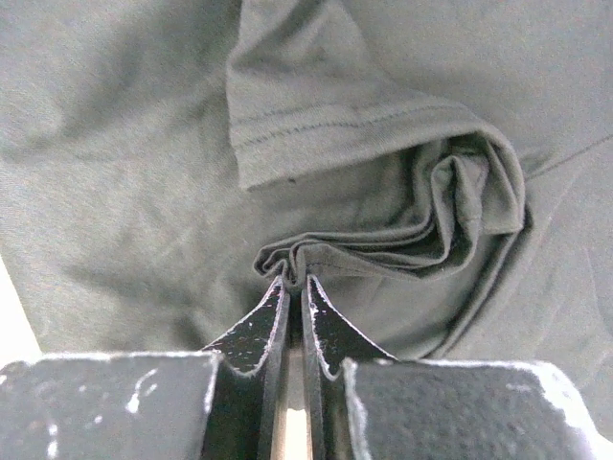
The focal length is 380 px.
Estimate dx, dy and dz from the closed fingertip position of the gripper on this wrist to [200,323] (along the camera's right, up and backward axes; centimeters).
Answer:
(-3.9, -1.6, -0.3)

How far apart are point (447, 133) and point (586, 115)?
93 millimetres

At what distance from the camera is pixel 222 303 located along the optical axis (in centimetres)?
15.1

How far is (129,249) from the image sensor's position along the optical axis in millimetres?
129

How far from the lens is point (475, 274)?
0.569 feet

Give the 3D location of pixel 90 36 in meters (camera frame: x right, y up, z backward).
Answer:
(-0.061, 0.056, -0.105)

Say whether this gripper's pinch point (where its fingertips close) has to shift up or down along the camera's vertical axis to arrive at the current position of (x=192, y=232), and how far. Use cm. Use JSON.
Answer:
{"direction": "up", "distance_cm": 2.0}

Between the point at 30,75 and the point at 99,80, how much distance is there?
0.058 feet

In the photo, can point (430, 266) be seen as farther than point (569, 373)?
No

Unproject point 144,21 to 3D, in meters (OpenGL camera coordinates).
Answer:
(-0.047, 0.061, -0.107)

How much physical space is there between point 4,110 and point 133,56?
3.9 cm

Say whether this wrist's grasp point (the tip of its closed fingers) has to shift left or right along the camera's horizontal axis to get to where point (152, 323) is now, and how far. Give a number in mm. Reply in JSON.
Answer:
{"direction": "left", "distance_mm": 55}

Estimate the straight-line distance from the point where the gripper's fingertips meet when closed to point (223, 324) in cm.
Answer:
3.5

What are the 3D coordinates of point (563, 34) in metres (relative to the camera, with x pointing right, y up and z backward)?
(0.102, 0.079, -0.147)

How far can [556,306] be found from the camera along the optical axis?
192 mm

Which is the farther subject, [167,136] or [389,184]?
[389,184]

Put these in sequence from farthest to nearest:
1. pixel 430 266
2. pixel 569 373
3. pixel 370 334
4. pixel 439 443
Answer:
1. pixel 569 373
2. pixel 370 334
3. pixel 430 266
4. pixel 439 443

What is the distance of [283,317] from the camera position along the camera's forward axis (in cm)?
10.1

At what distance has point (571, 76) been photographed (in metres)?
0.15

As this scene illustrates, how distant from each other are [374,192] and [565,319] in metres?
0.14

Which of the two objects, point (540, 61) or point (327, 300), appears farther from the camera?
point (540, 61)

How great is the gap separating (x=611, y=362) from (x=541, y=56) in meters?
0.18

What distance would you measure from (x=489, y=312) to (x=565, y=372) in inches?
3.16

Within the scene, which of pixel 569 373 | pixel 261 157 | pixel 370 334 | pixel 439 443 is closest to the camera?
pixel 439 443

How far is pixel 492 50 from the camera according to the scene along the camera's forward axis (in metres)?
0.14

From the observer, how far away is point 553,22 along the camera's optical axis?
14.5 cm

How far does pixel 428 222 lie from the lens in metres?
0.14
